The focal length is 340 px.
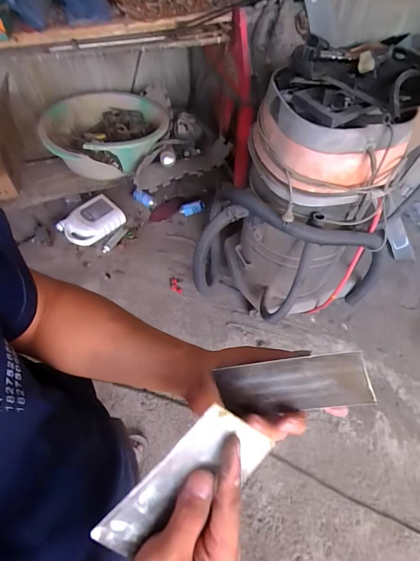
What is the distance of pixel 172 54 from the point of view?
1775 millimetres

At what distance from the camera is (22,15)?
1.011m

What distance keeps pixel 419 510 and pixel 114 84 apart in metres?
2.191

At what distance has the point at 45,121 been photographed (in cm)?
161.1

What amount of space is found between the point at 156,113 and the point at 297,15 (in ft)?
2.328

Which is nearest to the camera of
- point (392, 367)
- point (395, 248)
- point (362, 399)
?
point (362, 399)

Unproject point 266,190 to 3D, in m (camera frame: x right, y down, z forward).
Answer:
(0.181, -0.290, 1.090)

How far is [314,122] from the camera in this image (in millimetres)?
848

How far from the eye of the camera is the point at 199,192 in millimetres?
2050

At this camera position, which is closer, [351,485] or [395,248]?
[351,485]

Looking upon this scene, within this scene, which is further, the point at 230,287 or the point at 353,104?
the point at 230,287

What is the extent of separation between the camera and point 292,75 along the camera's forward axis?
92.2 centimetres

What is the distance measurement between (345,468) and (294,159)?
1.121 meters

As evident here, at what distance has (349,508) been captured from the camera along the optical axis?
1.191 meters

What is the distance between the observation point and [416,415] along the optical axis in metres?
1.376

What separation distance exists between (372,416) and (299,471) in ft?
1.311

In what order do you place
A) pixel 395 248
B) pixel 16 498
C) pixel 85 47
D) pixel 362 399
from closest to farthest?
pixel 16 498 < pixel 362 399 < pixel 85 47 < pixel 395 248

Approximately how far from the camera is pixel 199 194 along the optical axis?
204.4 centimetres

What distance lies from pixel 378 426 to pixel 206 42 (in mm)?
1606

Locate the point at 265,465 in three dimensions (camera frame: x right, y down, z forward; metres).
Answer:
(0.201, 0.672, 1.234)

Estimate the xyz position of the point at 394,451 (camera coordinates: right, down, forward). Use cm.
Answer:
(71.0, 65.7, 130.3)

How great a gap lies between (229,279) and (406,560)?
1.231 m
